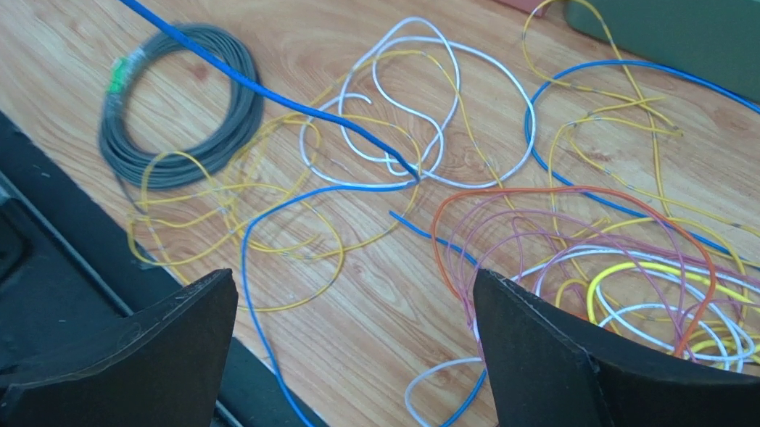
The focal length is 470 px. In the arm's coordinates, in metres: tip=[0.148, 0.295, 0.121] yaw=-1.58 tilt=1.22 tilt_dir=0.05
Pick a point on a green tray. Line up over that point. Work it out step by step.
Green tray: at (727, 25)
Where the gripper would land: (392, 327)
Gap right in the picture: about 0.170 m
Gap up in the picture: about 0.131 m
Picture right, in the arm's axes = (cos(yaw), sin(yaw)) = (cos(-1.58), sin(-1.58)) = (-0.009, -1.000)
Picture up, in the arm's axes = (-sin(yaw), cos(yaw)) = (1.000, -0.009)
Move = gap right * picture right + gap up * picture up = 0.170 * (-0.009, -1.000) + 0.131 * (1.000, -0.009) = (0.129, -0.171) m
Goal = tip + move = (0.148, 0.295) + (0.129, -0.171) = (0.277, 0.124) m
Length of the move = sqrt(0.129^2 + (-0.171)^2) = 0.214 m
Lined up already (within 0.02 m)? 0.214 >= 0.02, so no
